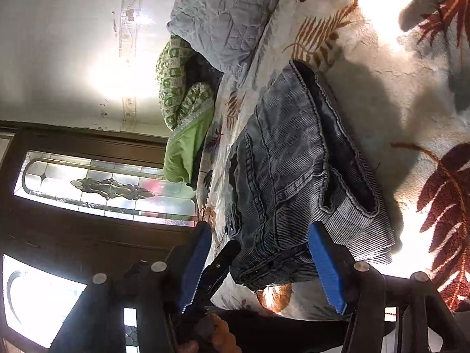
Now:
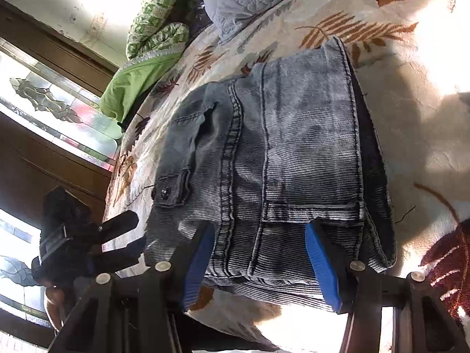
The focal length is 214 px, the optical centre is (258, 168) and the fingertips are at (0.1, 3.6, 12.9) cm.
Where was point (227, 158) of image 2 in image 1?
[250, 180]
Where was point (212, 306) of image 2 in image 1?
[294, 299]
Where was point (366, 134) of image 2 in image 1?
[331, 122]
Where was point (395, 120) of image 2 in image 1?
[366, 98]
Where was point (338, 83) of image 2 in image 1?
[300, 95]
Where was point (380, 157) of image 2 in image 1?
[344, 136]
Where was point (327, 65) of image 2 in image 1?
[288, 85]
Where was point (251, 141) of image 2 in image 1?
[260, 159]
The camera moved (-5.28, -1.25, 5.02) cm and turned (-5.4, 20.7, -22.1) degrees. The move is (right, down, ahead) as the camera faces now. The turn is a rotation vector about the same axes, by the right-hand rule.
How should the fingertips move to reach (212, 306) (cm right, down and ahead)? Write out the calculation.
Same point in image 1: (294, 299)
Lens distortion: too large to triangulate
Depth by eye: about 18.9 cm
Right of the camera: about -4.8 cm
Down from the camera: about 14.6 cm
From the fingertips = (right, down, depth) - fingertips = (-4.8, 14.6, 18.9) - (0.1, 3.6, 12.9) = (-4.9, 11.0, 6.0) cm
Would the fingertips close on that exact spot? no
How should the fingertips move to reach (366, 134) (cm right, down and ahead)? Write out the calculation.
Same point in image 1: (331, 122)
Lens distortion: large, but it mostly cancels out here
Corrected for the turn = (331, 122) rotated by (5.4, -20.7, 22.1) degrees = (268, 120)
Disparity in x = 268 - 366 = -98 px
Pixels from centre = 268 - 258 = 10 px
Depth = (focal length * move right - pixels from centre * move ahead) / disparity = (214 * (-5.28) - 10 * 5.02) / (-98) = (-1129.92 - 50.2) / (-98) = -1180.12 / (-98) = 12.0 cm
Right of the camera: about 6.8 cm
Down from the camera: about -2.1 cm
From the fingertips = (right, down, depth) - fingertips = (6.8, -2.1, 12.0) - (0.1, 3.6, 12.9) = (6.7, -5.7, -0.9) cm
Would the fingertips close on that exact spot? no
